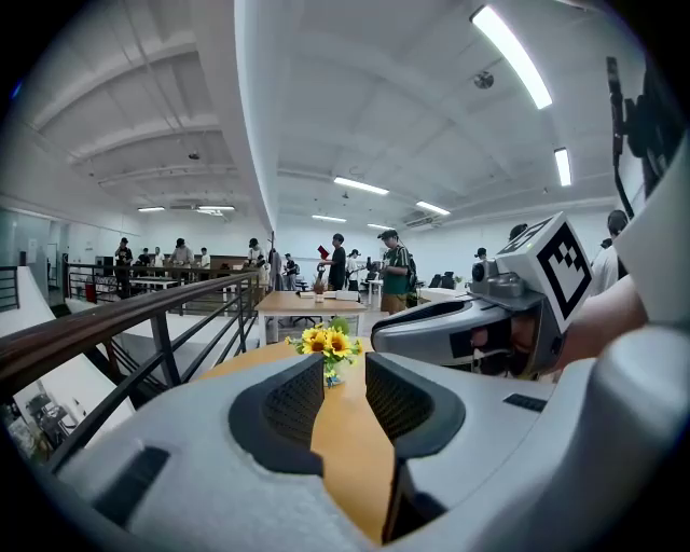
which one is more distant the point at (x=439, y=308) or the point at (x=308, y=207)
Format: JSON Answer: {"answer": "point at (x=308, y=207)"}
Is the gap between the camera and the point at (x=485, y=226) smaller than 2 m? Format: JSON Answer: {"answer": false}
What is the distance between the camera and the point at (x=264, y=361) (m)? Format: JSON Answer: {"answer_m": 0.53}
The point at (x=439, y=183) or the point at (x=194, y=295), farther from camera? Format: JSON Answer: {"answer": "point at (x=439, y=183)"}
